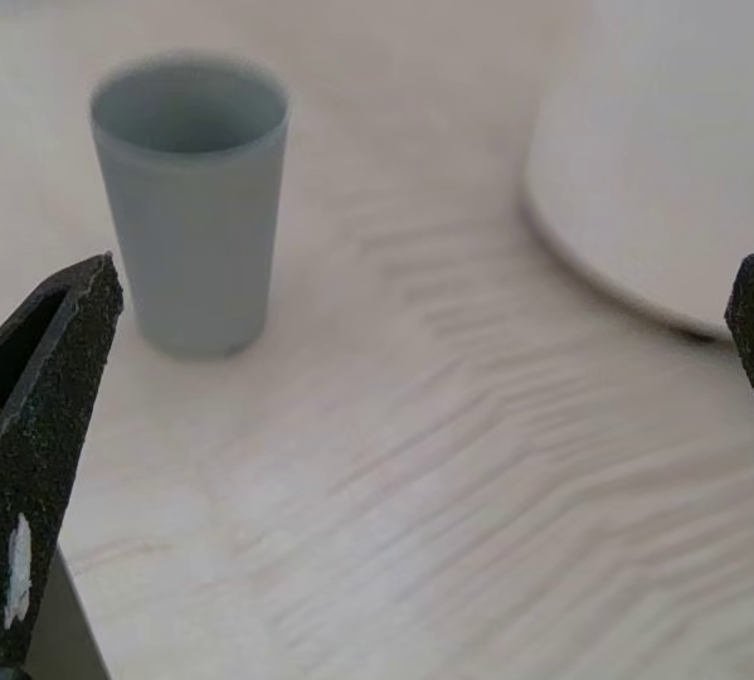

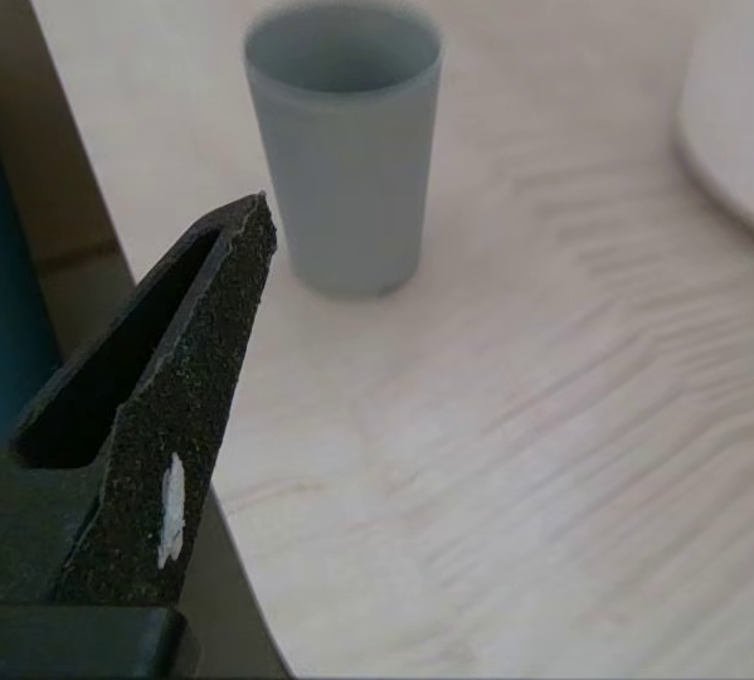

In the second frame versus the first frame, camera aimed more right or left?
Left.

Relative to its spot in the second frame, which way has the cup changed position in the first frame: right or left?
Left.

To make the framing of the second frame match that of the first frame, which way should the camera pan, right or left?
Right.

